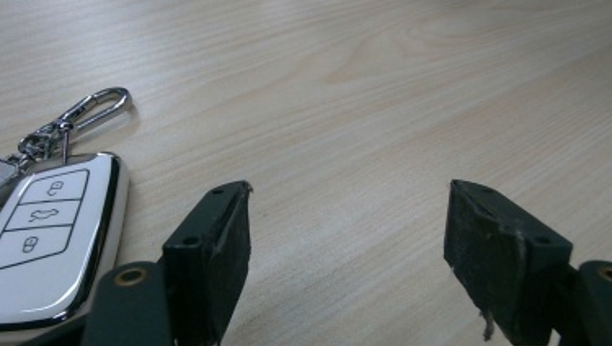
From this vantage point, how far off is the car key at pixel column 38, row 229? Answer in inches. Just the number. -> 4.8
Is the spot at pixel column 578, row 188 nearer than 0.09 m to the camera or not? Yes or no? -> no
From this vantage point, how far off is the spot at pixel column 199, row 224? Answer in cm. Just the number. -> 7.5
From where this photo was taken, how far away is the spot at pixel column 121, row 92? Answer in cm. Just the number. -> 17.7
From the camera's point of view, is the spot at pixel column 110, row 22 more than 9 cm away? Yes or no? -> yes
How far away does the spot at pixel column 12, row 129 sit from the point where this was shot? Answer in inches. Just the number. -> 6.5
